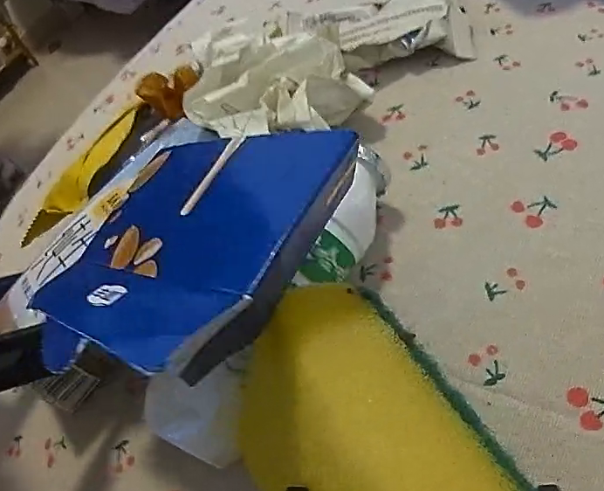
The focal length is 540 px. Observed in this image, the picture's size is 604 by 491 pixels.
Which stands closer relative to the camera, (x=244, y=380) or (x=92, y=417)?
(x=244, y=380)

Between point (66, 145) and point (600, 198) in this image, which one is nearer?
point (600, 198)

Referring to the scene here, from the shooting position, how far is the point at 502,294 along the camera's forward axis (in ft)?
0.549

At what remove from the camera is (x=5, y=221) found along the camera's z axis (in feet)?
1.103

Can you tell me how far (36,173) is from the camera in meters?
0.354

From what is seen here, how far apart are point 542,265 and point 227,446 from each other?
117 mm

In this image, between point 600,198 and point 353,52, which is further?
point 353,52

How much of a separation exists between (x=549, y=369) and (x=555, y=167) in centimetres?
8.5

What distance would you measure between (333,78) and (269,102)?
30 millimetres

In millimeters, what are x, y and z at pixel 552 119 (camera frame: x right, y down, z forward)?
(101, -57, 206)

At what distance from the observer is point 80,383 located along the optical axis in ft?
0.682

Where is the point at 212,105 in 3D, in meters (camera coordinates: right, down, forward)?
(-0.038, -0.058, 0.217)

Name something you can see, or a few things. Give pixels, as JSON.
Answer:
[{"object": "blue box", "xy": [212, 247]}]

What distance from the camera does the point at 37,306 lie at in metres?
0.150

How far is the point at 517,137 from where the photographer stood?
0.676 ft

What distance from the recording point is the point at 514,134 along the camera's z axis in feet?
0.682

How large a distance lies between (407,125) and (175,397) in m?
0.151

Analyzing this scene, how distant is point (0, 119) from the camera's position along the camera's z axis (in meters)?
1.444
